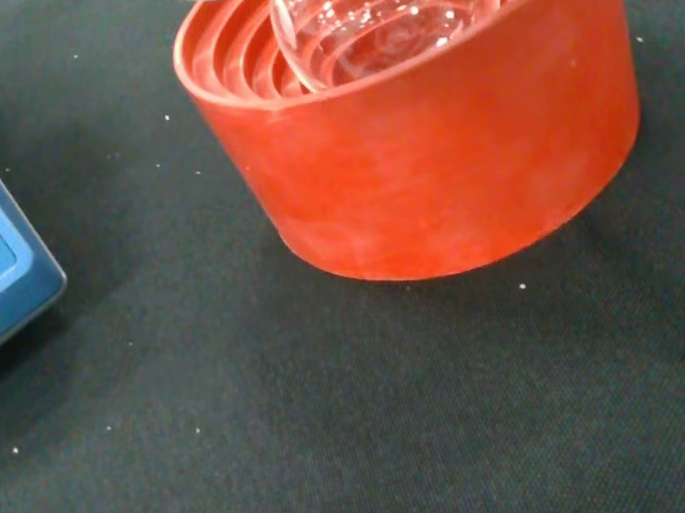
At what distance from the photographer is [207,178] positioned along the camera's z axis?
0.722 feet

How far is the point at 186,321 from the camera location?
0.18 meters

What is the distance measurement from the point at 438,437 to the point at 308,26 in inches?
3.53

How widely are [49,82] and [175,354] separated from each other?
0.18 meters

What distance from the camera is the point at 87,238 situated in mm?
223

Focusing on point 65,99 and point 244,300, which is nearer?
point 244,300

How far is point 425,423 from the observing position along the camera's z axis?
13.8 cm

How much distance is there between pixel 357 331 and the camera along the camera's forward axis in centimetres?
15.9

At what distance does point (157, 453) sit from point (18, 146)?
0.554ft

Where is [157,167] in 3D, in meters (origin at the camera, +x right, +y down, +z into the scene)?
(-0.058, -0.028, 0.235)

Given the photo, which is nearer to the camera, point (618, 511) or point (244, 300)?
point (618, 511)

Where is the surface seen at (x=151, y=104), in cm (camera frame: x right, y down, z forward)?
(-6.7, -5.3, 26.4)

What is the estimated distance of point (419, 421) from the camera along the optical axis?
13.9cm

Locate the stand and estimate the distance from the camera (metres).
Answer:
[438,174], 0.139 metres

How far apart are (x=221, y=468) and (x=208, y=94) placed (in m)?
0.07

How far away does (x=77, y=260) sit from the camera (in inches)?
8.54

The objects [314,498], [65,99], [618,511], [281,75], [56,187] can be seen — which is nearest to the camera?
[618,511]

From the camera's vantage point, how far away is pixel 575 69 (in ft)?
0.45
